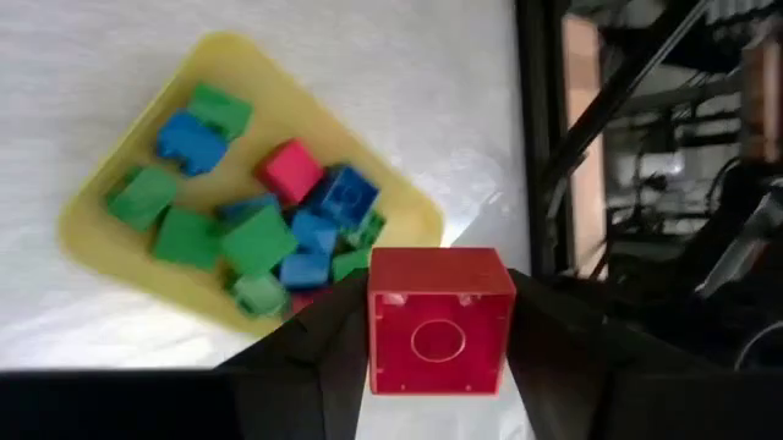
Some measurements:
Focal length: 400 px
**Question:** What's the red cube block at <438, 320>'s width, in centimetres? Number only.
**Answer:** 3.2

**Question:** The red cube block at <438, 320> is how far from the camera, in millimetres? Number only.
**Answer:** 90

